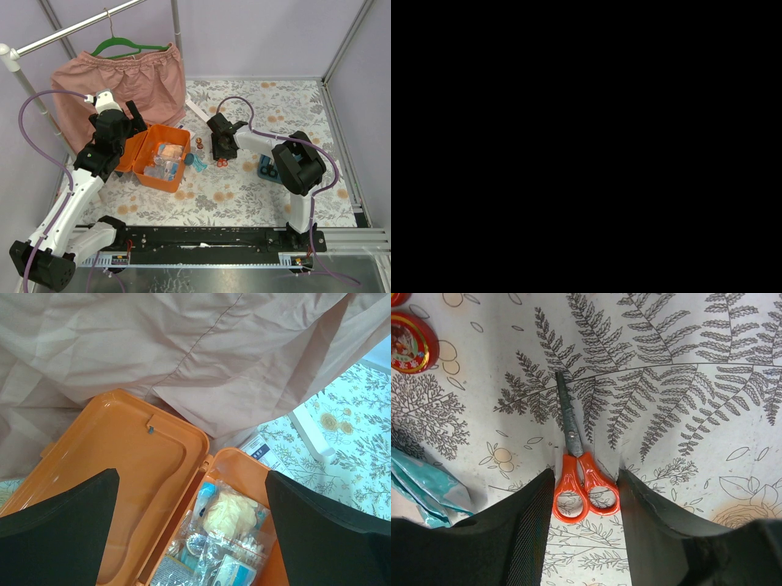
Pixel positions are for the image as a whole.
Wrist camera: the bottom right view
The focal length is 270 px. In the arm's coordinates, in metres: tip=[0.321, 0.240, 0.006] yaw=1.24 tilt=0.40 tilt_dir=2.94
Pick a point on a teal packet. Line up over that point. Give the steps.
Teal packet: at (412, 476)
Where the gripper would land: (586, 474)
Error right in the image ≈ -0.094 m
Error up in the image ≈ 0.005 m
Image right, in the arm's axes = (cos(yaw), sin(yaw)) = (cos(1.24), sin(1.24)) = (0.325, 0.946)
Image up, in the arm's axes = (-sin(yaw), cos(yaw)) = (-0.946, 0.325)
Move = error right * image right + error up * image up = -0.094 * (0.325, 0.946) + 0.005 * (-0.946, 0.325) = (-0.035, -0.087) m
Goal = tip + move = (0.321, 0.240) + (-0.035, -0.087) = (0.286, 0.153) m
Length of the move = sqrt((-0.035)^2 + (-0.087)^2) = 0.094 m
Already lined up (within 0.02 m)? 0.094 >= 0.02, so no
